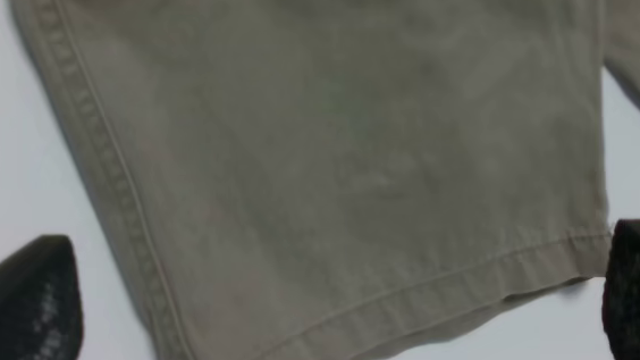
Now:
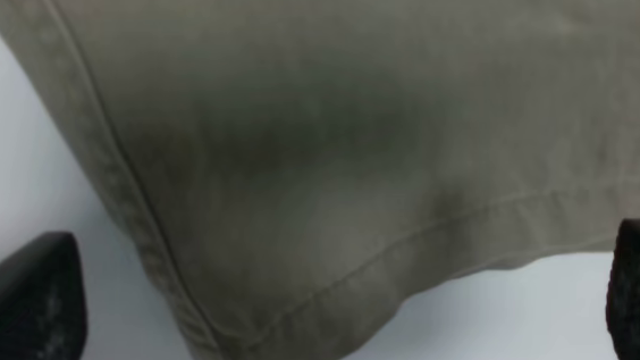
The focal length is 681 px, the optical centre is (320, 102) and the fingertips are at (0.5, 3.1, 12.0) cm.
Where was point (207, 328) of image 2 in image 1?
[192, 359]
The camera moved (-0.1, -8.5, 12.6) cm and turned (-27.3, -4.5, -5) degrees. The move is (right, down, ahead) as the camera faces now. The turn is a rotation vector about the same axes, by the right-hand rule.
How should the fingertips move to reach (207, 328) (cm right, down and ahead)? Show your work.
In image 1: (192, 359)
Lens distortion: small
Corrected for the turn = (192, 359) rotated by (27.3, 4.5, 5) degrees = (246, 13)
Disparity in y = 13 − 328 = -315 px
Pixels from centre = 13 − 102 = -89 px
Depth = (focal length × move down − pixels from centre × move ahead) ÷ disparity = (681 × (-8.5) − (-89) × 12.6) ÷ (-315) = (-5788.5 − (-1121.4)) ÷ (-315) = -4667.1 ÷ (-315) = 14.8 cm
Right of the camera = (x − centre x) × depth ÷ focal length = (207 − 320) × 14.8 ÷ 681 = -2.5 cm
Down from the camera = (y − centre y) × depth ÷ focal length = (328 − 102) × 14.8 ÷ 681 = 4.9 cm
Offset = (right, down, depth) − fingertips = (-2.5, 4.9, 14.8) − (0.5, 3.1, 12.0) = (-3.0, 1.8, 2.8) cm
Is that point where the fingertips would close? no
